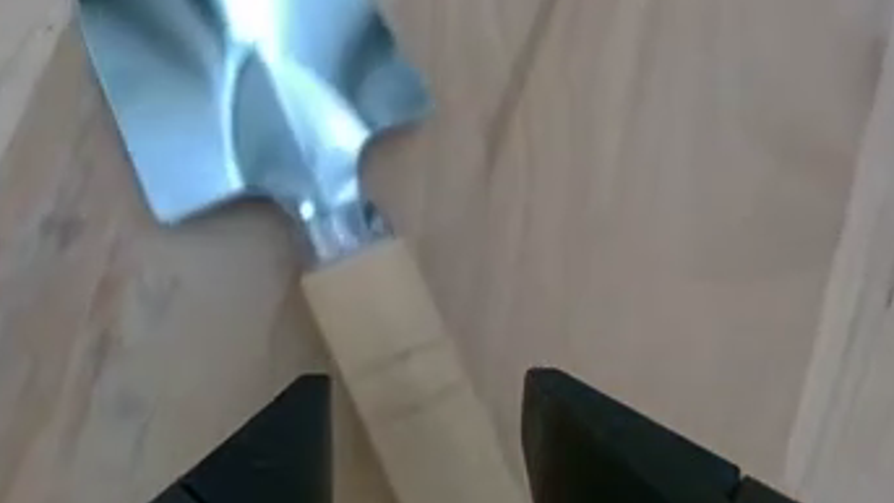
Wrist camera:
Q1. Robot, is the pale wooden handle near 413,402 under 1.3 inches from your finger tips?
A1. Yes

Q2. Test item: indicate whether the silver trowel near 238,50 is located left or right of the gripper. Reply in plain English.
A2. My answer: left.

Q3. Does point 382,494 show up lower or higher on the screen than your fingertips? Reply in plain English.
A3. In the photo, point 382,494 appears lower than the fingertips.

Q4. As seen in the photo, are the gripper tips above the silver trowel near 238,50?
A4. No.

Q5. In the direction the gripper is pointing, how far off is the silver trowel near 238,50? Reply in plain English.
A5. 1.6 inches ahead.

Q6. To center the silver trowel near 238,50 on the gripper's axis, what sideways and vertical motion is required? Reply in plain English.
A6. Shift 1.1 inches left and 1.6 inches up.

